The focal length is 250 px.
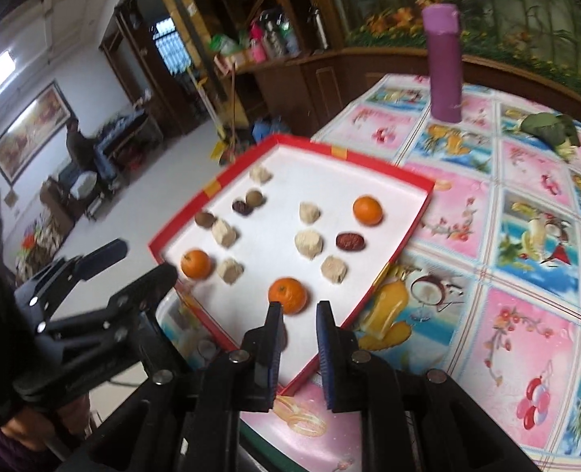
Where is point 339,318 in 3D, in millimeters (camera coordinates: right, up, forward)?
(42, -71, 203)

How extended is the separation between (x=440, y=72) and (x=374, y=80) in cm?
108.2

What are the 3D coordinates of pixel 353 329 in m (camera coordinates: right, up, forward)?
(0.053, -0.079, 0.196)

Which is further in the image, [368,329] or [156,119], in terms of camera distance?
[156,119]

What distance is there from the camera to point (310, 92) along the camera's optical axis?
1334 millimetres

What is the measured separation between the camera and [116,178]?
9.594 ft

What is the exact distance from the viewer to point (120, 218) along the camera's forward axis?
7.608 ft

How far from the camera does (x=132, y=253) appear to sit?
5.856 ft

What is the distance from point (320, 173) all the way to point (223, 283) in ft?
0.620

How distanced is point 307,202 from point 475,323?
22.6 cm

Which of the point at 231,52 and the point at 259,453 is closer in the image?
the point at 259,453

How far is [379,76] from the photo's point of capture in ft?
3.647

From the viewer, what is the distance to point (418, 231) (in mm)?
238

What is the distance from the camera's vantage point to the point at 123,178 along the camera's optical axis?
2.875 meters

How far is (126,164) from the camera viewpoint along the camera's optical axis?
320.0 centimetres

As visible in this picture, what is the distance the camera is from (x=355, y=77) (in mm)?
1222

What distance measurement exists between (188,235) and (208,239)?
0.041m

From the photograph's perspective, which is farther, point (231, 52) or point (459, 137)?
point (231, 52)

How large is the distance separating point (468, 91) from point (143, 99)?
173.60 inches

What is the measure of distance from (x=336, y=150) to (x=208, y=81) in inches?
82.88

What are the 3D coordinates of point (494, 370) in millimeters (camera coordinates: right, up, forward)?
(164, -106, 126)

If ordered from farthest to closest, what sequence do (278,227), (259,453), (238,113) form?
(238,113)
(278,227)
(259,453)

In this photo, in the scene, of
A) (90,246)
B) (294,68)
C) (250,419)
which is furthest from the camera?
(90,246)
